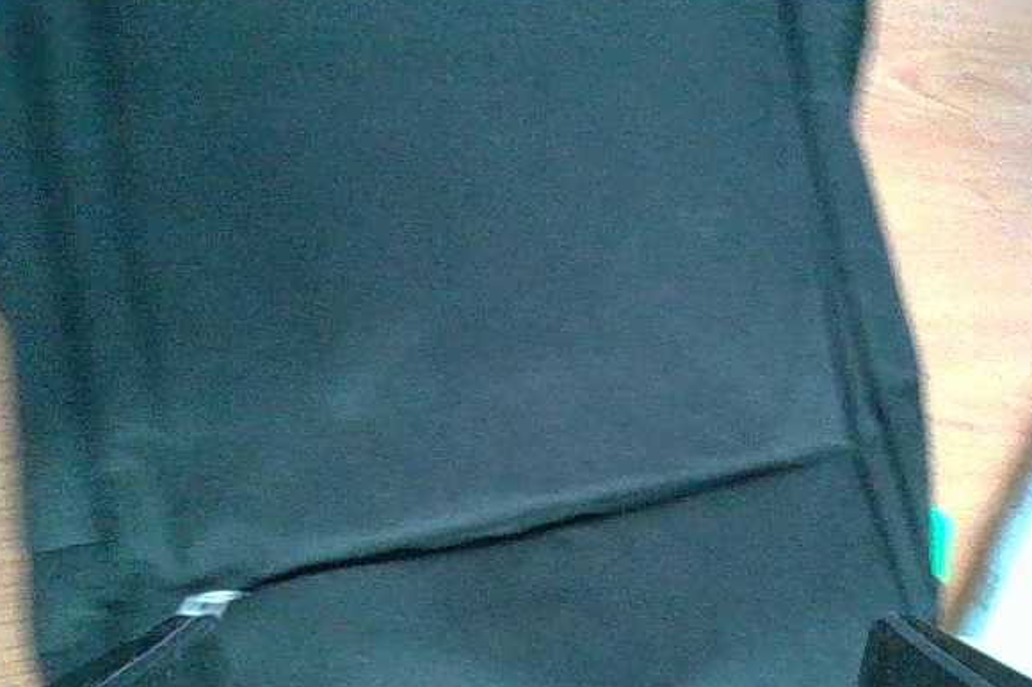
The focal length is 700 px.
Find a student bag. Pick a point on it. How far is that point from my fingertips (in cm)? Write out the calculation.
Where the fingertips would meet: pixel (544, 658), depth ≈ 9.5 cm
Student bag: pixel (474, 335), depth ≈ 21.5 cm
Ahead = object depth - fingertip depth = 21.5 - 9.5 = 12.0 cm
Right of the fingertips ≈ -2.1 cm
Down from the fingertips ≈ -5.7 cm
Straight-line distance = sqrt(ahead^2 + right^2 + down^2) = sqrt(12.0^2 + (-2.1)^2 + (-5.7)^2) = 13.4 cm
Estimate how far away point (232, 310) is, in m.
0.189
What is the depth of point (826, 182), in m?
0.297
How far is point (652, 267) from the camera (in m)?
0.248
